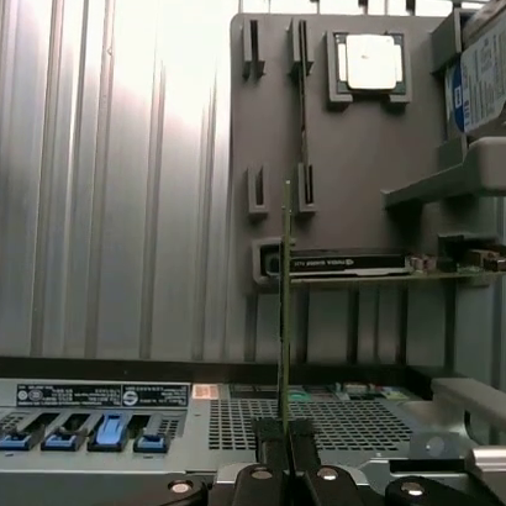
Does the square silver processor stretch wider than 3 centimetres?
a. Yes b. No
a.
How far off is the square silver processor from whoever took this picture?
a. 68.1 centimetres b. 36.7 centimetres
b.
